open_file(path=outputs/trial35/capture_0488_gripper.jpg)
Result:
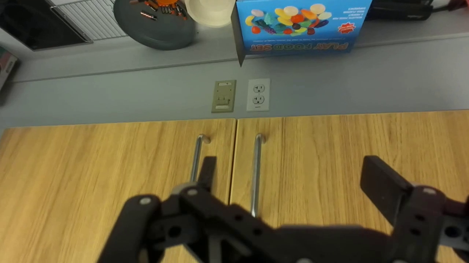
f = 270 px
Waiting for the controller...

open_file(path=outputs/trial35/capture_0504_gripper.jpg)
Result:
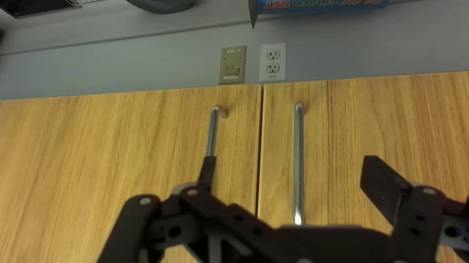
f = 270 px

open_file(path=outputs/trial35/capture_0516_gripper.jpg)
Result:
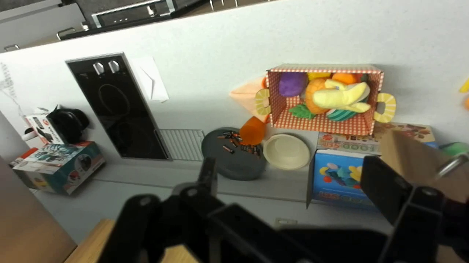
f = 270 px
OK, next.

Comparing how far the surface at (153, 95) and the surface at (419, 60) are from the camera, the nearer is the surface at (419, 60).
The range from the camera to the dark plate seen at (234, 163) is 104 centimetres.
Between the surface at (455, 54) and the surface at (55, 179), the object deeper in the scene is the surface at (55, 179).
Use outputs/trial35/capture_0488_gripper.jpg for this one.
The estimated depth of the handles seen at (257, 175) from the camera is 31 centimetres.
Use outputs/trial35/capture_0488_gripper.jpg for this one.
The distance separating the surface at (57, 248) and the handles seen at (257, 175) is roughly 30 centimetres.
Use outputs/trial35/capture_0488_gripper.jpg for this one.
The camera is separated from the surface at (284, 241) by 8 centimetres.
